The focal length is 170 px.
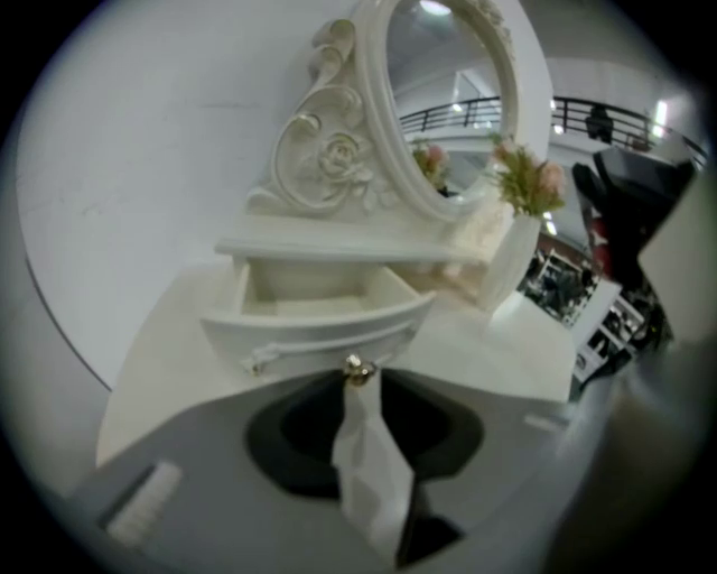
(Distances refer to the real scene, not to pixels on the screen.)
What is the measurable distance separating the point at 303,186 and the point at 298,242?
13.0 centimetres

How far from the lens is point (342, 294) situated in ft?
0.671

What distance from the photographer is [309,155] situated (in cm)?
18.7

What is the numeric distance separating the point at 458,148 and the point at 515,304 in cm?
365.5

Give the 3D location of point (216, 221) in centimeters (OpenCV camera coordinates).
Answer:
(-22.2, -10.3, 20.8)

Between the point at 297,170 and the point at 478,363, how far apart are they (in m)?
0.354

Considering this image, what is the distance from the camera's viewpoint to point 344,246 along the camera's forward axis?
0.152m

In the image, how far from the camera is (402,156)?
8.94 inches

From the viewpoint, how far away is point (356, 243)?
16.8cm

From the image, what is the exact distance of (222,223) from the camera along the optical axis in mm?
214

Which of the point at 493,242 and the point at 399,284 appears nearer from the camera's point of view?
the point at 399,284

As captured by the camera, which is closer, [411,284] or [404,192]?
[404,192]

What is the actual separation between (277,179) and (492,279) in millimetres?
405

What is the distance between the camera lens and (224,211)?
20.7 cm

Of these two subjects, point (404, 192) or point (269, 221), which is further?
point (404, 192)

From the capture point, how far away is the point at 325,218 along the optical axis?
250 mm

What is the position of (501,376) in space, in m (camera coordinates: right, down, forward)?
(0.190, 0.119, 0.171)

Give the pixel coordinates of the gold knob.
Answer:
(356, 370)
